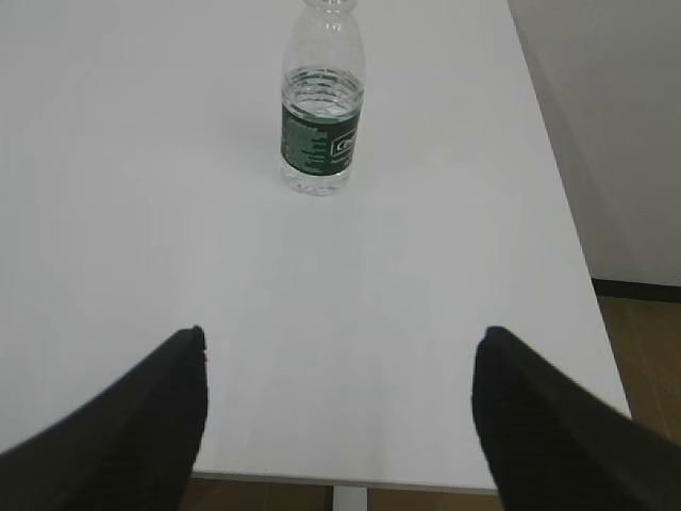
Say whether pixel (x=99, y=266) is located less than 30 inches from the camera that shot this. Yep
Find which of pixel (x=130, y=55) and pixel (x=238, y=398) lies farther from the camera. Tell me briefly. My answer is pixel (x=130, y=55).
Quick one: depth of pixel (x=57, y=98) (inches)? Tell me briefly. The camera is 18.8 inches from pixel (x=57, y=98).
closer one? pixel (x=643, y=22) / pixel (x=414, y=72)
Tell me briefly. That's pixel (x=414, y=72).
I'd like the distance from the camera to pixel (x=95, y=333). In inches, please. Tell me briefly. 13.7 inches, roughly.
